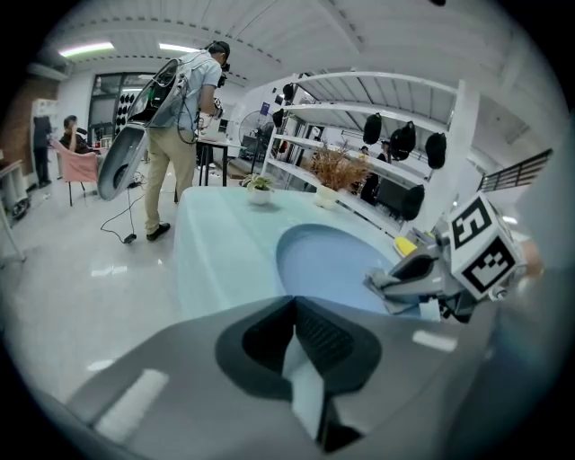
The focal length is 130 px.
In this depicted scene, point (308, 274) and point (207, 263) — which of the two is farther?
point (308, 274)

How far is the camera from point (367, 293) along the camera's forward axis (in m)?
0.19

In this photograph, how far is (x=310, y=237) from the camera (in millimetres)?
267

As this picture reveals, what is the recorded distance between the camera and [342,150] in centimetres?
43.0

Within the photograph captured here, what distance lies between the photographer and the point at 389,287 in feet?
0.58

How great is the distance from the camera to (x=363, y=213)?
1.11 metres

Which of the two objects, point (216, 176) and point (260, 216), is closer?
point (260, 216)

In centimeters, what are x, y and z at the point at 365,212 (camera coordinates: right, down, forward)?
(64.6, -14.0, 110.1)

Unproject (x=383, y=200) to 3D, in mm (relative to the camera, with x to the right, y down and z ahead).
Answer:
(1151, -348, 1501)

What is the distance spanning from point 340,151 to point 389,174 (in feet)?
3.54

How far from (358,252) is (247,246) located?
0.761 ft

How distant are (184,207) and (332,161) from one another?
46.8cm

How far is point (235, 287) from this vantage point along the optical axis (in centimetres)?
14.1

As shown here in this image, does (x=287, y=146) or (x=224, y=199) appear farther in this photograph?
(x=287, y=146)

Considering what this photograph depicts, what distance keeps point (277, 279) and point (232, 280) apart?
0.06 metres

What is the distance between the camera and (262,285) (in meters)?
0.16

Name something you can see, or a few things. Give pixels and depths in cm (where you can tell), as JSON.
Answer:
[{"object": "pink chair", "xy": [79, 166]}, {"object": "white shelving rack", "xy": [304, 173], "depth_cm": 163.8}, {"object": "person", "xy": [190, 99]}]

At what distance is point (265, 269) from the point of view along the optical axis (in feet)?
0.59
